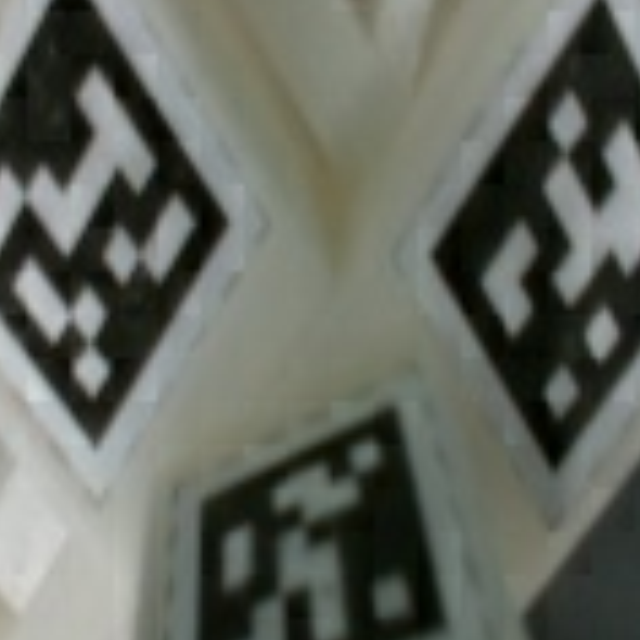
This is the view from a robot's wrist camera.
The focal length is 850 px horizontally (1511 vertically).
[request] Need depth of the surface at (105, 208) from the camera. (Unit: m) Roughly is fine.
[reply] 0.08 metres.
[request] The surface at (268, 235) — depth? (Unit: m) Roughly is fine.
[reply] 0.08 metres.
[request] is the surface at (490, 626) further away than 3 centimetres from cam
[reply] Yep.
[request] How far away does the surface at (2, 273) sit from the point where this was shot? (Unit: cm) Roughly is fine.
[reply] 8 centimetres.
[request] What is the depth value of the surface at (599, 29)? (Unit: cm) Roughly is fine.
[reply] 8 centimetres.
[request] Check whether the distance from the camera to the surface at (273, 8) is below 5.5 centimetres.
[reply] Nope.
